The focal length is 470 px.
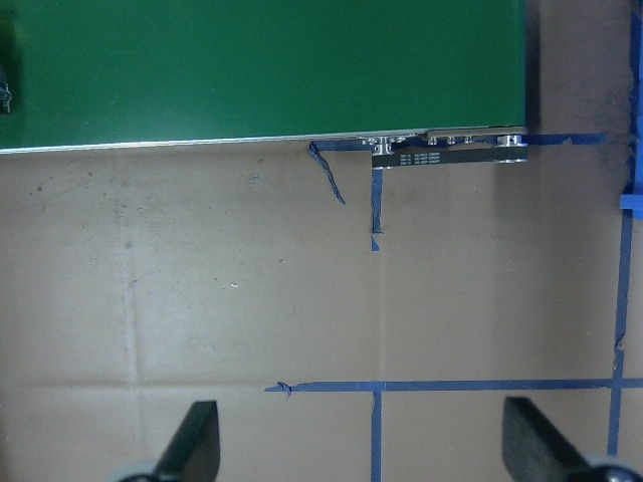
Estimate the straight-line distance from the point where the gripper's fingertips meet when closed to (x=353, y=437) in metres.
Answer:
0.35

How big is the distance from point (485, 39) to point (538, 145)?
12.6 centimetres

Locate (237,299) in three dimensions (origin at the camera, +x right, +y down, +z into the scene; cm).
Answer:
(-8.6, 5.8, 46.5)

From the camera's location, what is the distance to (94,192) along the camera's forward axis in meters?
0.46

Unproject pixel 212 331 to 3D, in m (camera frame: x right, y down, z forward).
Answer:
(-0.112, 0.091, 0.470)

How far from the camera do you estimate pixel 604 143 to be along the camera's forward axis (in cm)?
43.7

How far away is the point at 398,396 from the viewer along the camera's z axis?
18.54 inches

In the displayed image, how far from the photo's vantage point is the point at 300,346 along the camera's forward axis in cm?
46.9

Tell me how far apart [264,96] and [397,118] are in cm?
10.7

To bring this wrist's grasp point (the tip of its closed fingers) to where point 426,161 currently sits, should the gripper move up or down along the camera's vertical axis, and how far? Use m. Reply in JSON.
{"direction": "up", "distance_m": 0.125}

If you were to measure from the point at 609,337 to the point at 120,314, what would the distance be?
0.49 m

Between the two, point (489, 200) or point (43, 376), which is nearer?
point (489, 200)

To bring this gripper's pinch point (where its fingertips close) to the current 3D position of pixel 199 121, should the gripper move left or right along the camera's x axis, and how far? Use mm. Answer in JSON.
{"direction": "left", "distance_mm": 111}

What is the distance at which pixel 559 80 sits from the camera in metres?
0.43

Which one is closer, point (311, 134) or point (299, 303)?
point (311, 134)

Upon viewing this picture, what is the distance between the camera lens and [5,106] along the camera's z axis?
0.38 metres

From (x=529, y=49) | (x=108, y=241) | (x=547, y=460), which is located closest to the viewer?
(x=547, y=460)

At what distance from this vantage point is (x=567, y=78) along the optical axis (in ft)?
1.42

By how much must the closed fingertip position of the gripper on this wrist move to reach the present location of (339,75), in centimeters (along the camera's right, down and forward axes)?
(0.0, -18.8, 21.0)

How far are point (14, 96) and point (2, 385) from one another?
29.8 cm

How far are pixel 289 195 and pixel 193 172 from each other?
0.314ft

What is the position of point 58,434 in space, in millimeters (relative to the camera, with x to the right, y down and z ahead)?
(-277, 203, 487)

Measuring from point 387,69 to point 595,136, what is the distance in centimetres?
21.9

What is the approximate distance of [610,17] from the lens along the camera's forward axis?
1.390 feet

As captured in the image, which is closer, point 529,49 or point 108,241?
point 529,49

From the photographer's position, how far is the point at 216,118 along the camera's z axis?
1.230 ft

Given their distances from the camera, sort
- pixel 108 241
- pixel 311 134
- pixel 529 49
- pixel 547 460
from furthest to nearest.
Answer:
pixel 108 241, pixel 529 49, pixel 311 134, pixel 547 460
